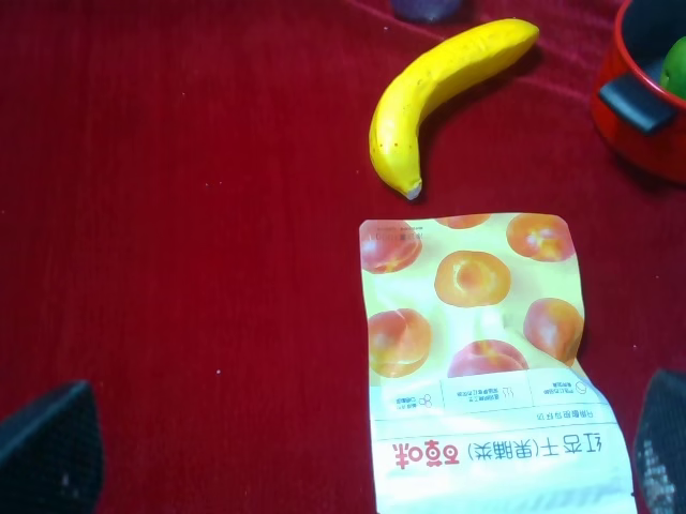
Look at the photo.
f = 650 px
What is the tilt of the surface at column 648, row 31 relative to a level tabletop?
82°.
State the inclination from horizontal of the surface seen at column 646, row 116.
22°.
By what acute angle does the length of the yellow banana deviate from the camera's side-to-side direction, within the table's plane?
55°.
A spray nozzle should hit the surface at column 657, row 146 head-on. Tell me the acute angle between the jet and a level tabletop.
5°.
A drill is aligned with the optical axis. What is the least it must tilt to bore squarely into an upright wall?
59°.
